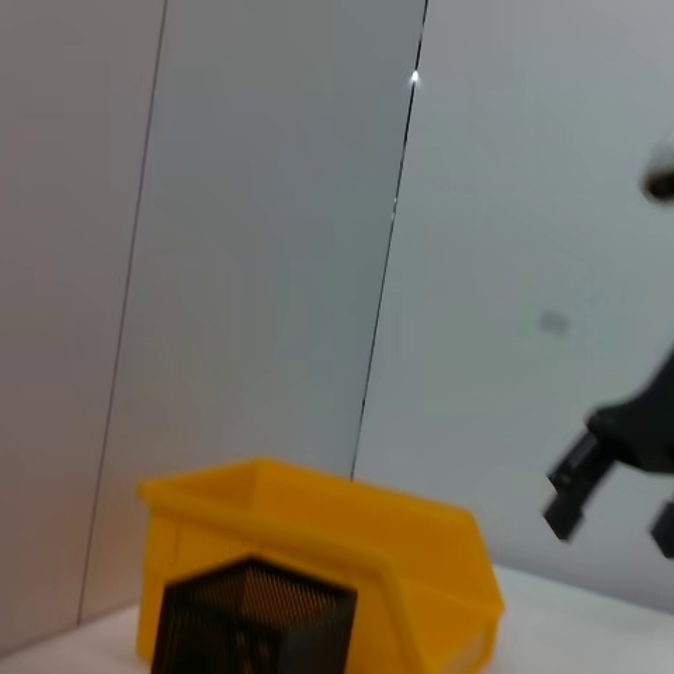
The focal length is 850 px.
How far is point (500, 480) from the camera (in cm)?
92.7
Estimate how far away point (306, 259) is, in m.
0.804
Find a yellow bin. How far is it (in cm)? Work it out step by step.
Pixel: (413, 555)
Endpoints: (146, 555), (495, 579)
Size in the image = √((495 - 146)² + (579 - 555)²) = 350 px
Actual size ≈ 23.4 cm
Depth = focal length · actual size / size in the image = 850 · 23.4 / 350 = 56.8 cm
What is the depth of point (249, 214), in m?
0.707
